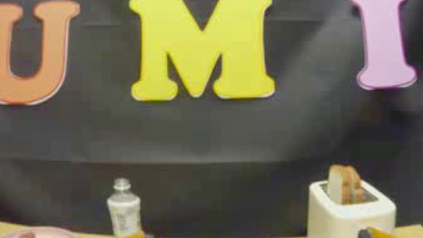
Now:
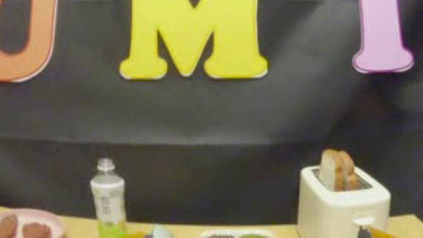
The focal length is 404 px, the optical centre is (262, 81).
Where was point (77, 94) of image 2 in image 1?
[91, 115]
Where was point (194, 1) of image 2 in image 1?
[201, 24]
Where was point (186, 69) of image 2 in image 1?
[196, 90]
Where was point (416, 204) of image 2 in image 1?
[422, 215]
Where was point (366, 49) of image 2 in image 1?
[370, 66]
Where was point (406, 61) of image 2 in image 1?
[409, 77]
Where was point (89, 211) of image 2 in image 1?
[106, 228]
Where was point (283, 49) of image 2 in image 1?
[290, 68]
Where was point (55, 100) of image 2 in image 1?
[69, 121]
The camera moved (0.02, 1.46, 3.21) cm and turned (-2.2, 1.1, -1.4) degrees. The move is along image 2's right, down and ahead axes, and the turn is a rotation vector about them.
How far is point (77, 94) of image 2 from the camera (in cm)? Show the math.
In image 1: (91, 115)
Lens distortion: too large to triangulate
Depth by eye ~ 87.9 cm
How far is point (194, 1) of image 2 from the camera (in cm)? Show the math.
In image 1: (201, 24)
Lens distortion: too large to triangulate
Depth by eye ~ 91.6 cm
